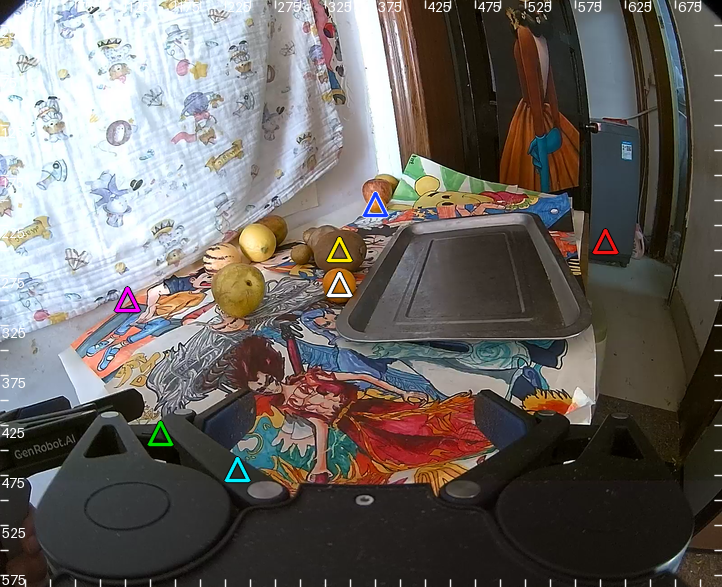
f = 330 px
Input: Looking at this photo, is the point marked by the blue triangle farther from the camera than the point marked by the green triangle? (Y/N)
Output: Y.
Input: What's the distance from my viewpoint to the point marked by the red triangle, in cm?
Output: 158.3 cm.
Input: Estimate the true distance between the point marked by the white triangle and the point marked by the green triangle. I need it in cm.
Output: 25.5 cm.
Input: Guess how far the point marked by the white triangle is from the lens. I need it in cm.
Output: 32.2 cm.
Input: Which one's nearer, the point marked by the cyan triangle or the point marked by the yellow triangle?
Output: The point marked by the cyan triangle.
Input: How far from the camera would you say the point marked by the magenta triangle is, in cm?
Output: 39.4 cm.
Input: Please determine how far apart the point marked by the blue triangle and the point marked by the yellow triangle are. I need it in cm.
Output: 29.5 cm.
